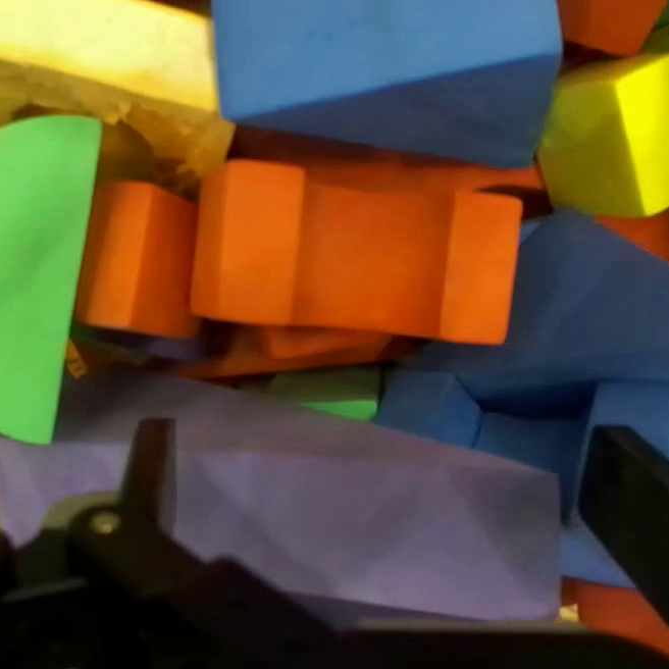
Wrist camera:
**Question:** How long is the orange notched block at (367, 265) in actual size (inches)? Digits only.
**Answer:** 3

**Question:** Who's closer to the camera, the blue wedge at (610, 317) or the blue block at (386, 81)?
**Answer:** blue block

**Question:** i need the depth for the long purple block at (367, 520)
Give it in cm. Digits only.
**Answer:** 18

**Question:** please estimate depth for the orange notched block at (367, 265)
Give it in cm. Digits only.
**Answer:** 18

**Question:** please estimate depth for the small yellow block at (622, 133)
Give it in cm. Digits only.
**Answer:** 19

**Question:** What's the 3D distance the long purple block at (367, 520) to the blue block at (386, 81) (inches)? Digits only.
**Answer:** 4

